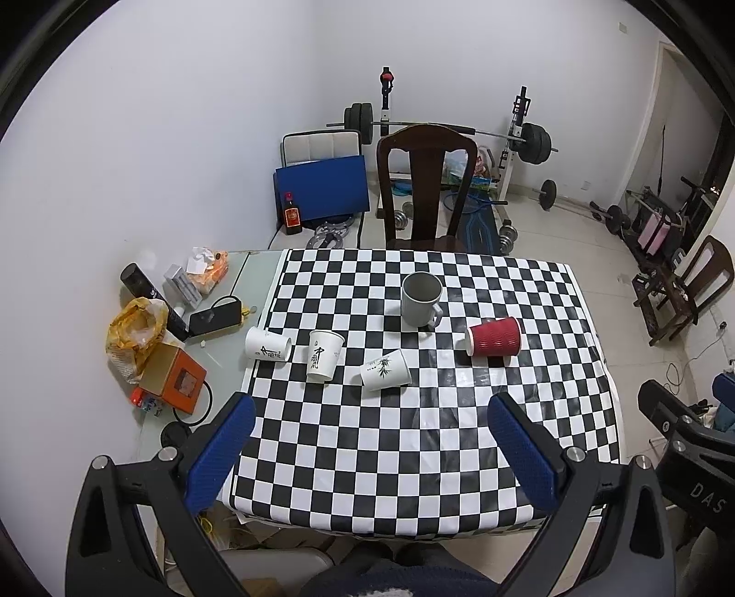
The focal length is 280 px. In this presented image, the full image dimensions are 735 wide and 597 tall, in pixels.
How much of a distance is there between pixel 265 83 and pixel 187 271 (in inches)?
37.11

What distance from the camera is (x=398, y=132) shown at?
98.2cm

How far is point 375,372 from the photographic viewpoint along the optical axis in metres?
0.54

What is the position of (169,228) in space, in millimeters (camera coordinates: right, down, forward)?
(-558, -231, 619)

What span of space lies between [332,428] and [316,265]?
46.1 cm

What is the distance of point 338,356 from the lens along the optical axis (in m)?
0.59

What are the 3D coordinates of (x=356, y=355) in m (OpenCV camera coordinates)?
(-0.029, 0.102, 0.632)

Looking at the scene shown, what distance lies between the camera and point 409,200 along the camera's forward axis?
7.608 feet

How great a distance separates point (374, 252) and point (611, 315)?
1.94m

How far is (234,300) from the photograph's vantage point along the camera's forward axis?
2.430ft

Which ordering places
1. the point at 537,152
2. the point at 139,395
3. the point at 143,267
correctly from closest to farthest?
the point at 139,395, the point at 143,267, the point at 537,152

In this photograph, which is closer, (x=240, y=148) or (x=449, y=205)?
(x=240, y=148)

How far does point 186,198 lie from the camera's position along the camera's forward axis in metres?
0.67

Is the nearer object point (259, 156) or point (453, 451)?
point (453, 451)

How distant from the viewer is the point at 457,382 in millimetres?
583

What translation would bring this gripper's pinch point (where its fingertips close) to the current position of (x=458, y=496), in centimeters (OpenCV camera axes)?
(17.2, 32.5, 30.9)

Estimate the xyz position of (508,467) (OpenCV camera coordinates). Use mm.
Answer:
(284, 321, 462)

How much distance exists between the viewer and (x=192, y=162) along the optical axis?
0.65 metres

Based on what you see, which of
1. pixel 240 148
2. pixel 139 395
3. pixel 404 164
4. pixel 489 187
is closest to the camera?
pixel 139 395

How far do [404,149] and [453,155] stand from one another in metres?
1.14

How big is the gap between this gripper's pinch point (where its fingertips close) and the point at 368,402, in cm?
46.4

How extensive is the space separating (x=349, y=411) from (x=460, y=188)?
1102 mm

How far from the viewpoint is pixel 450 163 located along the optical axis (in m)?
1.95

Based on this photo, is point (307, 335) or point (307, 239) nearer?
point (307, 335)

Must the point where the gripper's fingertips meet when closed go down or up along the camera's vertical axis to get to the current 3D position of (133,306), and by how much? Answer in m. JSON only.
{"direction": "up", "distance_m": 0.045}

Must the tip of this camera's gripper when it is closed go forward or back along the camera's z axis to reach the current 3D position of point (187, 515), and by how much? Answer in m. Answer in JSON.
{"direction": "back", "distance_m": 0.083}

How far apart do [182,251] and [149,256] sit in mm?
141
